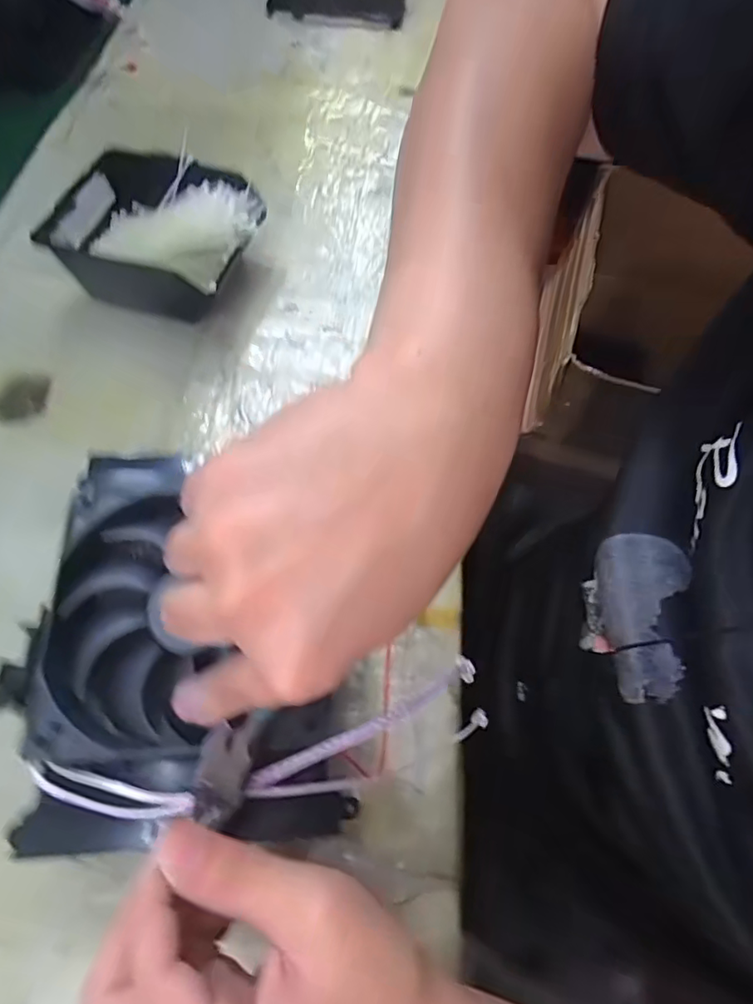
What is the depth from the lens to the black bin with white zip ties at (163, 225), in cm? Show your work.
Edge pixels: (64, 193), (219, 290)
Actual size parallel to the image plane ≈ 14.5 cm
Apparent size = sqrt((219 - 64)^2 + (290 - 193)^2) = 183 px
Focal length ≈ 550 px
Depth = focal length * actual size / apparent size = 550 * 14.5 / 183 = 43.6 cm
